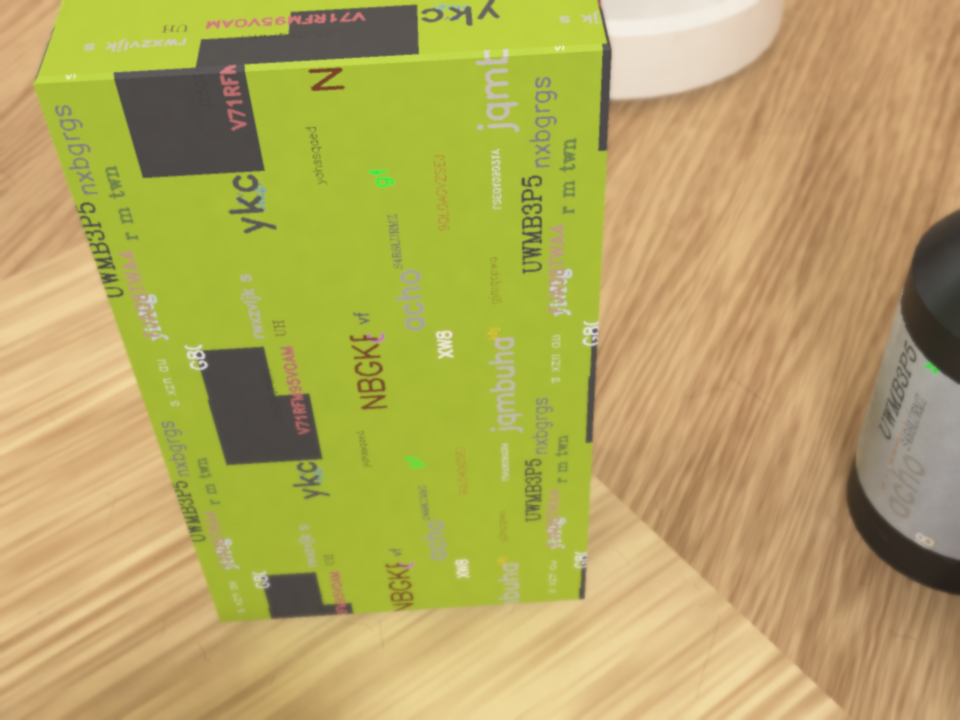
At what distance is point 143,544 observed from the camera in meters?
0.337

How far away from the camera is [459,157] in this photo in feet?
0.706

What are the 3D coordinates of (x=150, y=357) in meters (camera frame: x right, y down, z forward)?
(-0.066, -0.001, 0.247)

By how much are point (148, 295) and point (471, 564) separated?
113 mm

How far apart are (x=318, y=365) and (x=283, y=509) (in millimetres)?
49

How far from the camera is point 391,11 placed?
0.690 feet

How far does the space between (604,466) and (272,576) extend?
101 mm

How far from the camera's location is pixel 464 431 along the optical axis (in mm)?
269

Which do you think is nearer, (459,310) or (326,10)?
(326,10)

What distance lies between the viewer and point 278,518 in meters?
0.288

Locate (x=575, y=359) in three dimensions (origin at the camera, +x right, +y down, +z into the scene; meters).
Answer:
(0.020, 0.000, 0.254)

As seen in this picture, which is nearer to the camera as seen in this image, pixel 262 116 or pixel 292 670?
pixel 262 116

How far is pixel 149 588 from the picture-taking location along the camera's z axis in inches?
12.88

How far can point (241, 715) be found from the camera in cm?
30.1

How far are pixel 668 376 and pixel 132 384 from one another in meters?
0.164

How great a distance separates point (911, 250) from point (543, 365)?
206mm

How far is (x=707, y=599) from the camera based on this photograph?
31.9 cm

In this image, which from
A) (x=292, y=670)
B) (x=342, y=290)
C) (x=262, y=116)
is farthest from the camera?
(x=292, y=670)

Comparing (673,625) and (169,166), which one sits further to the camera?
(673,625)

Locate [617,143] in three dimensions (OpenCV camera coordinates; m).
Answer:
(0.051, -0.080, 0.456)

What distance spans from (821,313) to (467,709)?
0.574 ft

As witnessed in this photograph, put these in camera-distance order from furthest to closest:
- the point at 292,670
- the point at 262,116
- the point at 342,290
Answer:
the point at 292,670 → the point at 342,290 → the point at 262,116

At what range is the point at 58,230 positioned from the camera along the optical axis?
0.432 m
